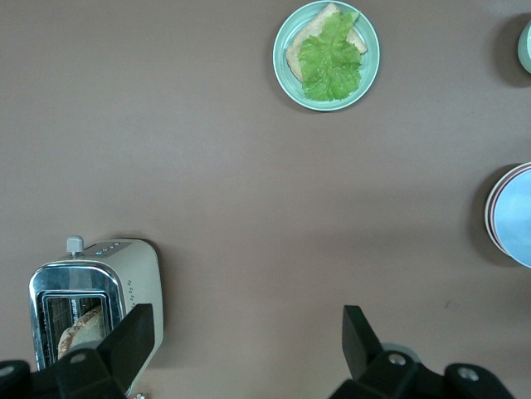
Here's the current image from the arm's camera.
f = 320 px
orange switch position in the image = Not in frame.
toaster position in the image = [96, 295]
